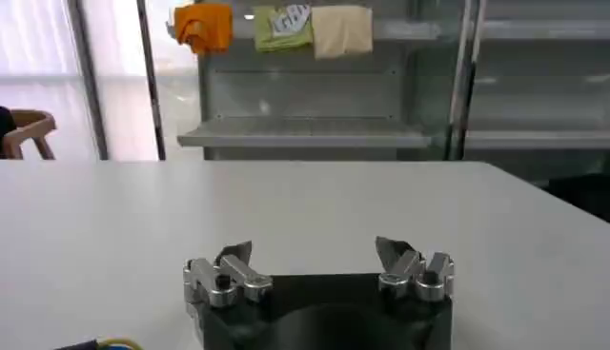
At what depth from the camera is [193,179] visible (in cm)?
49.7

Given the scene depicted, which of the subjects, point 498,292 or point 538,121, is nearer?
point 498,292

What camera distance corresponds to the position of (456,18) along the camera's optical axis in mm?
950

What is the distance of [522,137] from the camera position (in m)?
1.124

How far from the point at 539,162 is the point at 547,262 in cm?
148.7

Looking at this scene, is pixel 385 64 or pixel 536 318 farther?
pixel 385 64

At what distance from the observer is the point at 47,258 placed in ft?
0.934

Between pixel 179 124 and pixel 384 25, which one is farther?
pixel 179 124

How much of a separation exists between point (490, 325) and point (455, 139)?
901mm

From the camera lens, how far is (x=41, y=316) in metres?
0.217

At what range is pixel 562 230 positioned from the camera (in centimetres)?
34.0

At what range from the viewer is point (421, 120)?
1240mm

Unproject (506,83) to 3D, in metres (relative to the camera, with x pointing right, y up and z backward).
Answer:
(0.885, 0.439, -1.400)

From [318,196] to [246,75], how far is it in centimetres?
114.1

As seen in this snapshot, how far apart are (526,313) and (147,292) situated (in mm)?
281

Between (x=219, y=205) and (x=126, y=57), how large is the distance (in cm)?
162.4

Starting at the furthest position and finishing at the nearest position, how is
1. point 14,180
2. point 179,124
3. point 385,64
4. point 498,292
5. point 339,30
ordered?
point 385,64
point 179,124
point 339,30
point 14,180
point 498,292

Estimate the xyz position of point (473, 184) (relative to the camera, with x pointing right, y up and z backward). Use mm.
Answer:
(253, -4, -484)

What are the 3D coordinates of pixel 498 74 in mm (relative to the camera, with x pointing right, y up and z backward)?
(840, 473, -1389)

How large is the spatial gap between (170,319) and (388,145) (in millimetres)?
1004

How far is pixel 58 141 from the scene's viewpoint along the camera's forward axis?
1798 mm

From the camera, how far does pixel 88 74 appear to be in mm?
1648

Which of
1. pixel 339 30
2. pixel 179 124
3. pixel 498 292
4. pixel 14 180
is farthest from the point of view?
pixel 179 124
